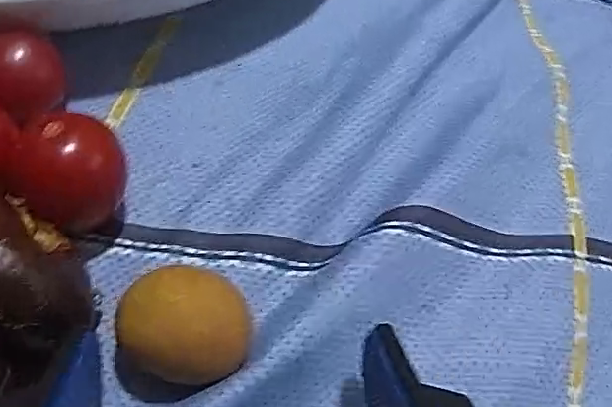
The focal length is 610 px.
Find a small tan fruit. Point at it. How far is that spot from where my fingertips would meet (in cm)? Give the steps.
Where the fingertips would meet: pixel (239, 353), depth ≈ 12.9 cm
Small tan fruit: pixel (184, 325), depth ≈ 11.7 cm
Forward = object depth - fingertip depth = 11.7 - 12.9 = -1.2 cm
Right of the fingertips ≈ -1.1 cm
Down from the fingertips ≈ -0.9 cm
Straight-line distance = √(forward² + right² + down²) = √((-1.2)² + (-1.1)² + (-0.9)²) = 1.9 cm
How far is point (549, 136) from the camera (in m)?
0.185
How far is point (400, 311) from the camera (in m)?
0.144
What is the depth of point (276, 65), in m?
0.201
